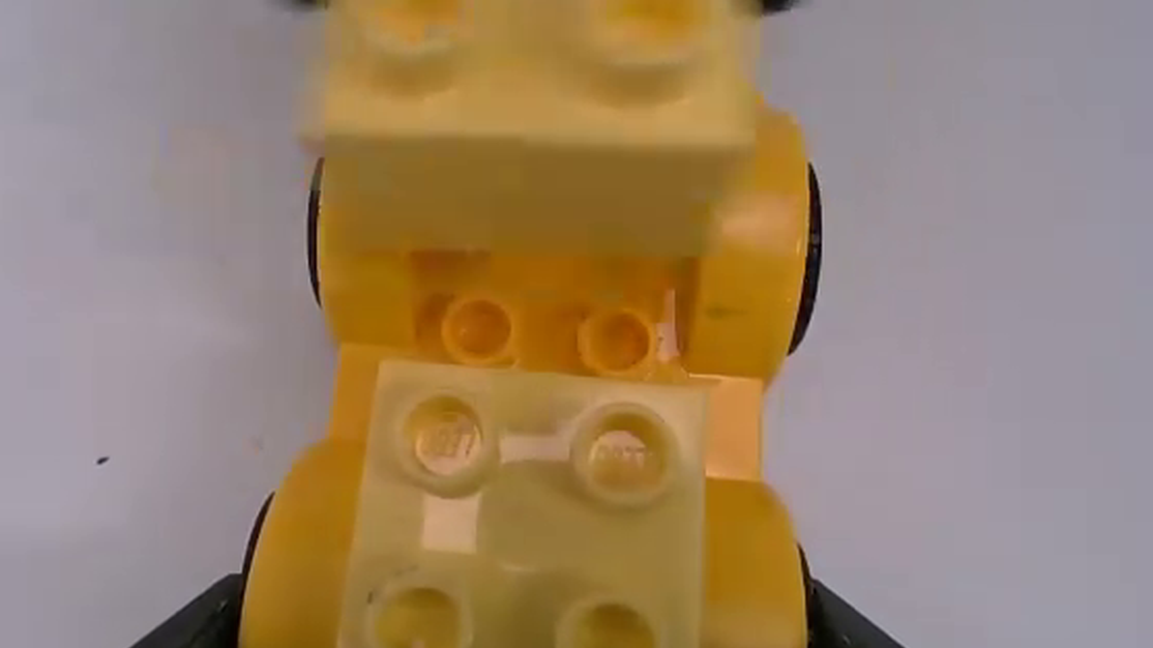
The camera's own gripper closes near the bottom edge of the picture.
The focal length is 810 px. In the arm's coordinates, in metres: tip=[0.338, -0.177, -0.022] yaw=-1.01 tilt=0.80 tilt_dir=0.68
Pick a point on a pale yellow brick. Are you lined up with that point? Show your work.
Pale yellow brick: pixel (533, 582)
Going straight down, the gripper lands at: (512, 624)
Gap right in the picture ≈ 0.005 m
Gap up in the picture ≈ 0.004 m
Picture right, in the arm's axes = (cos(yaw), sin(yaw)) = (cos(-1.01), sin(-1.01)) = (0.532, -0.847)
Picture up, in the arm's axes = (-sin(yaw), cos(yaw)) = (0.847, 0.532)
Move = gap right × picture right + gap up × picture up = 0.005 × (0.532, -0.847) + 0.004 × (0.847, 0.532) = (0.006, -0.002) m
Goal = tip + move = (0.338, -0.177) + (0.006, -0.002) = (0.344, -0.179) m
Length of the move = √(0.006² + (-0.002)²) = 0.006 m
Lined up (within 0.02 m)? 0.006 < 0.02, so yes
